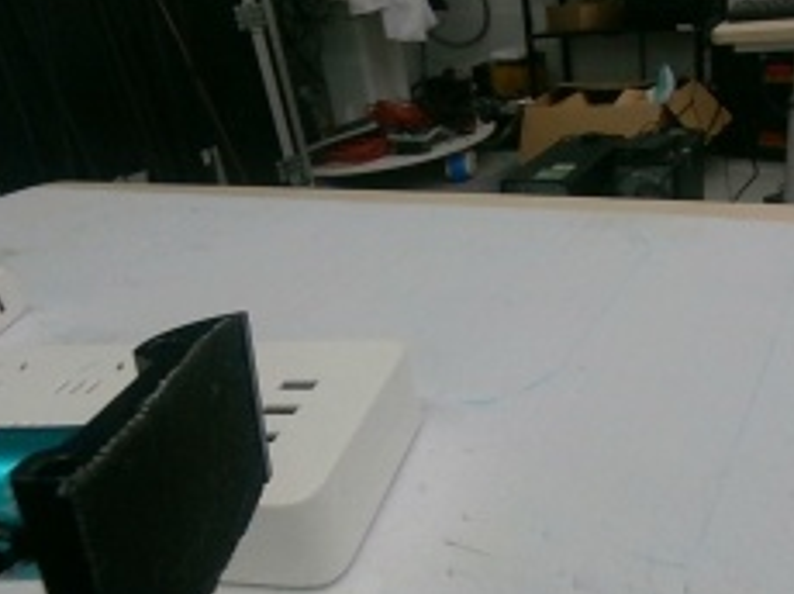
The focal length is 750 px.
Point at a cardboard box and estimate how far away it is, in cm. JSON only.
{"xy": [581, 108], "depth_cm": 241.0}
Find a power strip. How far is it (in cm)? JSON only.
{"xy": [340, 398], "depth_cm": 22.5}
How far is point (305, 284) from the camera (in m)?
0.39
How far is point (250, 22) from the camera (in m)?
2.29
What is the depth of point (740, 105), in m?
2.55
